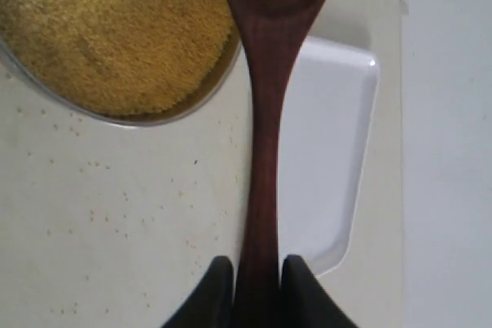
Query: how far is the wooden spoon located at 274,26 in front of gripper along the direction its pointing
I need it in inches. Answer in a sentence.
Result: Ignoring sideways offset, the wooden spoon located at 274,26 is ahead of the fingertips along the tool axis by 0.4 inches.
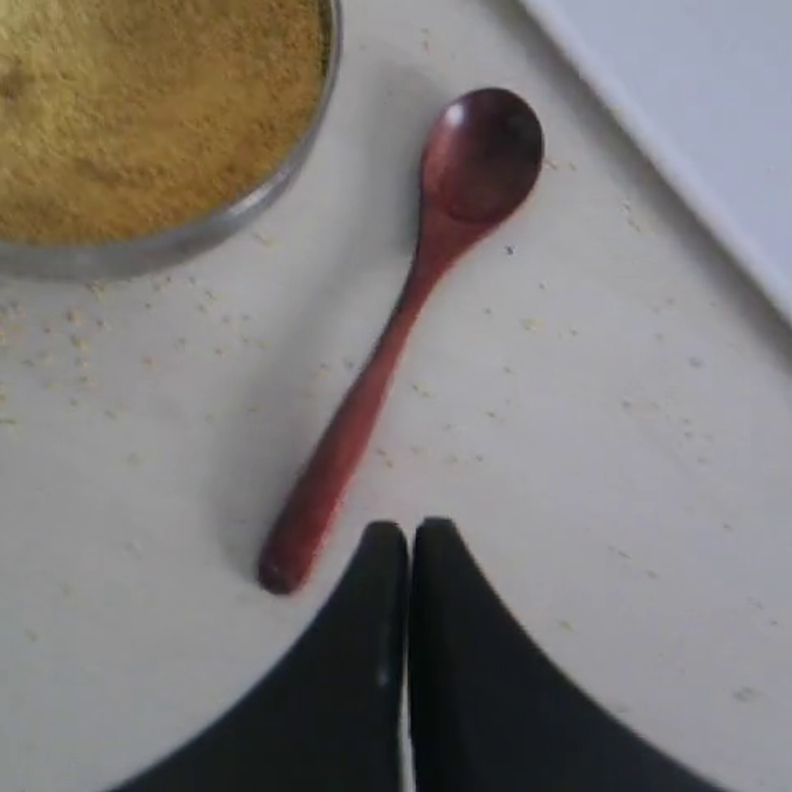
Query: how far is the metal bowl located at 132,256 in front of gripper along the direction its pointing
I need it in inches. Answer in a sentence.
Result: Ignoring sideways offset, the metal bowl located at 132,256 is ahead of the fingertips along the tool axis by 3.5 inches.
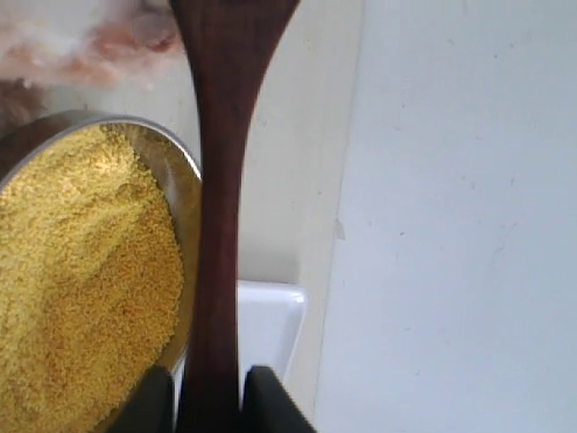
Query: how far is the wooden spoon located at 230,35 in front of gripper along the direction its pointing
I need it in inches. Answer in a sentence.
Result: Ignoring sideways offset, the wooden spoon located at 230,35 is ahead of the fingertips along the tool axis by 0.4 inches.
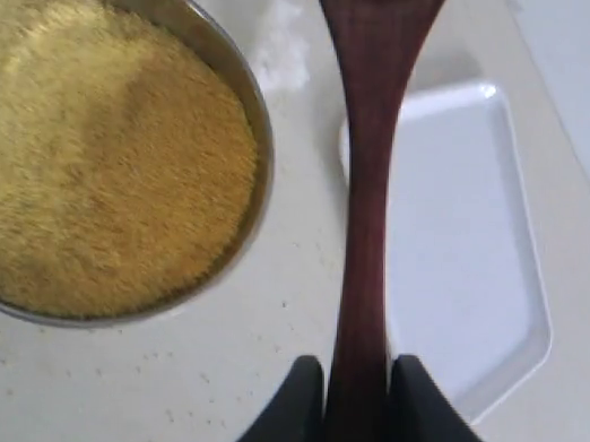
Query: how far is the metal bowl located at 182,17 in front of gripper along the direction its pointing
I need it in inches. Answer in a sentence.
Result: Ignoring sideways offset, the metal bowl located at 182,17 is ahead of the fingertips along the tool axis by 6.0 inches.
